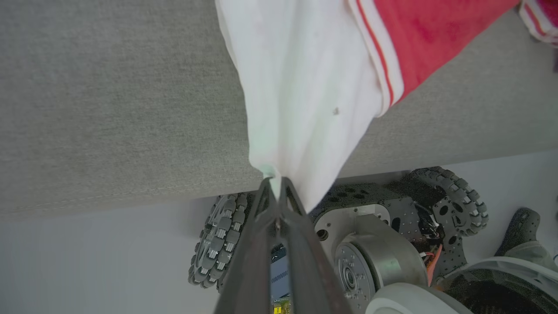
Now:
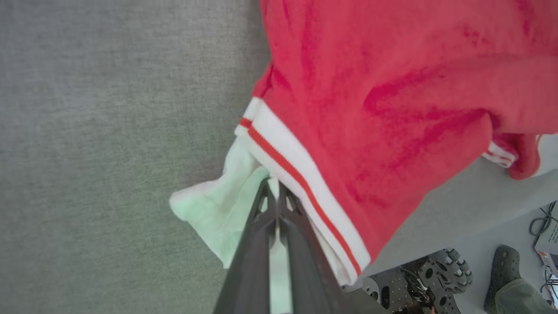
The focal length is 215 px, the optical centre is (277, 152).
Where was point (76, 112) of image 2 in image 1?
out of view
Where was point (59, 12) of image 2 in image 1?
out of view
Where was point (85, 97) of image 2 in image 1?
out of view
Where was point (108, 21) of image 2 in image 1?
out of view
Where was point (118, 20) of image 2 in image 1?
out of view
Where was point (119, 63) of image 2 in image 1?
out of view
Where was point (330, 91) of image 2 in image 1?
out of view
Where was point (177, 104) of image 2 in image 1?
out of view
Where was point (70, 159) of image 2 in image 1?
out of view
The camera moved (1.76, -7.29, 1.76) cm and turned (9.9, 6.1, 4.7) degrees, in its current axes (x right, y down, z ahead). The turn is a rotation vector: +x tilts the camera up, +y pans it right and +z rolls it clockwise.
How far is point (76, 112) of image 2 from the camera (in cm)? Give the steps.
In image 1: out of view, so can't triangulate
Estimated depth ≈ 10.0 cm
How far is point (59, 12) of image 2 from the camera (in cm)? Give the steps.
In image 1: out of view, so can't triangulate
Estimated depth ≈ 9.2 cm
